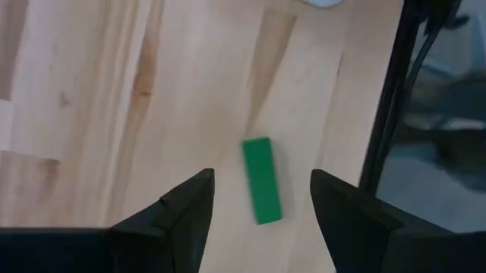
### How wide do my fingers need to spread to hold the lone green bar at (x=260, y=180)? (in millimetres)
About 26 millimetres.

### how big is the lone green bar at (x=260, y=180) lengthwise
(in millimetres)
About 78 millimetres.

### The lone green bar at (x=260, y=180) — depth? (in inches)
About 8.7 inches.

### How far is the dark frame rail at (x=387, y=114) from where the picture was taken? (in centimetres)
About 25.4 centimetres.

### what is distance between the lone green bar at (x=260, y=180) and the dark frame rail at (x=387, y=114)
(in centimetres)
About 15.2 centimetres.

